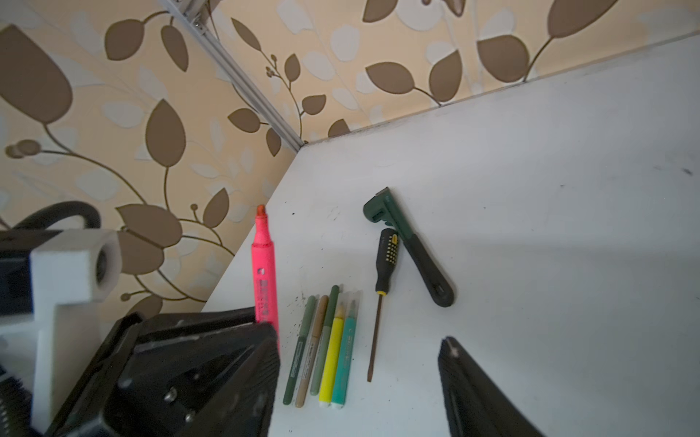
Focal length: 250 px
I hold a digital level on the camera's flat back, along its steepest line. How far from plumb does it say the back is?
around 39°

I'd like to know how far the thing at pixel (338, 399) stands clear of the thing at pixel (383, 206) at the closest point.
around 96 millimeters

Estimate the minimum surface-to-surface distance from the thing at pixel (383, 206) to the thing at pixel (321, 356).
around 109 millimeters

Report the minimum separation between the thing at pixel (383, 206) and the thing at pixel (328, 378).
around 114 millimeters

